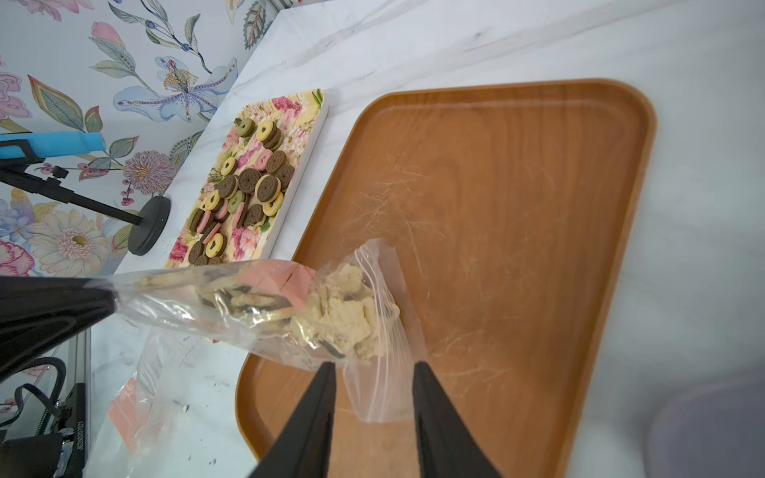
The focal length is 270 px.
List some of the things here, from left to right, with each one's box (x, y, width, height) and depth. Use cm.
1. floral rectangular tray: [165, 89, 162, 179], 35.9 cm
2. brown wooden tray: [236, 80, 420, 397], 17.4 cm

